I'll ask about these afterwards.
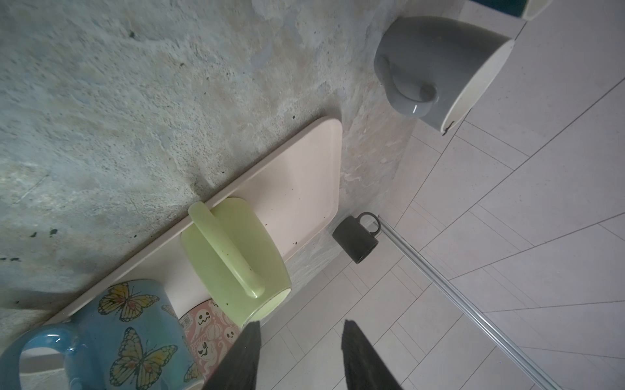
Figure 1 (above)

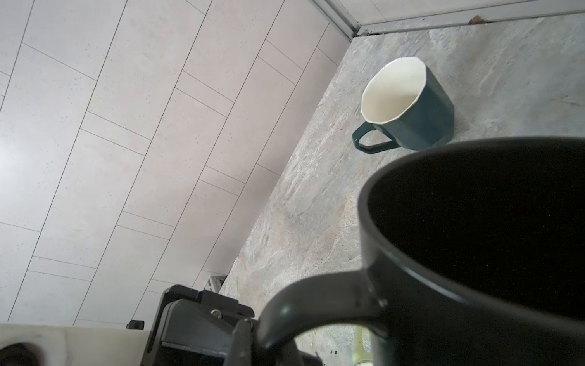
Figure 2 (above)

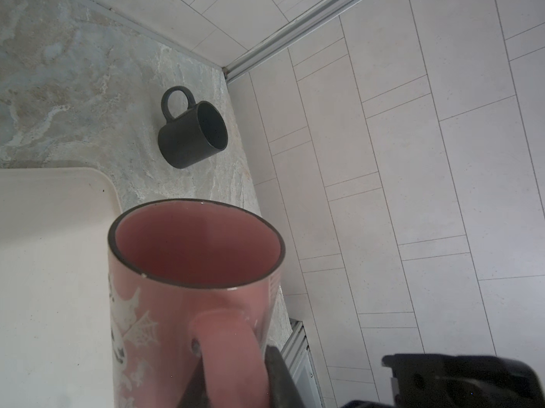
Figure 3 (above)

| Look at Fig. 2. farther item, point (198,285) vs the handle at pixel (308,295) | Point (198,285). |
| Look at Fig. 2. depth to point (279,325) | 2.8 inches. |
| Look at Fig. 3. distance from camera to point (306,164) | 29.0 inches. |
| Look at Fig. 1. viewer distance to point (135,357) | 7.0 inches. |
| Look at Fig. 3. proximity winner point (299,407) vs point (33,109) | Point (299,407). |
